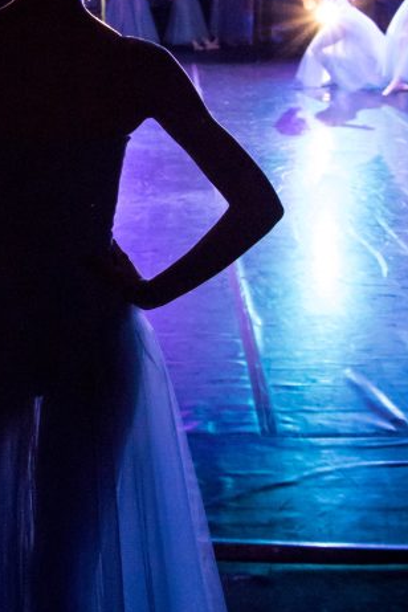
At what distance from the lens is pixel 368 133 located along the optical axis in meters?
10.0

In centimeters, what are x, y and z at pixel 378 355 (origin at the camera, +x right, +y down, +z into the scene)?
(73, 20, 486)

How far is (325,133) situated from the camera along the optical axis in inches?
392

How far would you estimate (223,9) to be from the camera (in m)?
18.3

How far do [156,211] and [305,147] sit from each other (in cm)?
243

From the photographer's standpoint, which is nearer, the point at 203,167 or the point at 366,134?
the point at 203,167

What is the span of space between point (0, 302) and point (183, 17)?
1718 centimetres

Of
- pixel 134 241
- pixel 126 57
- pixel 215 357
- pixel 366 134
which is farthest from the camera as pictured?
pixel 366 134

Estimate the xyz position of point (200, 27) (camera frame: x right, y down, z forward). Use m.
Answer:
(-0.04, -4.62, 18.47)

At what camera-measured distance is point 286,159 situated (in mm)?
8687

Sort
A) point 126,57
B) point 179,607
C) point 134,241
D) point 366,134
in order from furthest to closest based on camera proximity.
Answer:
1. point 366,134
2. point 134,241
3. point 179,607
4. point 126,57

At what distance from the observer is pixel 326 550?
3.28 meters

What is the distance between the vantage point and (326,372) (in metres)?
4.66

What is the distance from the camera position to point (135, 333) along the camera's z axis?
6.14 feet

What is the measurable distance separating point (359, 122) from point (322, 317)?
221 inches

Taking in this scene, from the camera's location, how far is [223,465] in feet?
12.5

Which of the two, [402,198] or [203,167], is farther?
[402,198]

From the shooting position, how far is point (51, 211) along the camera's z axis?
5.69ft

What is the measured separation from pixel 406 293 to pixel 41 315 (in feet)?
13.4

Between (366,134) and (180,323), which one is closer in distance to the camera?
(180,323)

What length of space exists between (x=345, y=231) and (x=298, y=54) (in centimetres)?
1107

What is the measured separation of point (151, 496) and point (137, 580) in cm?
14

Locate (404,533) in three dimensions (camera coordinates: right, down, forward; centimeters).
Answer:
(57, 64, 340)
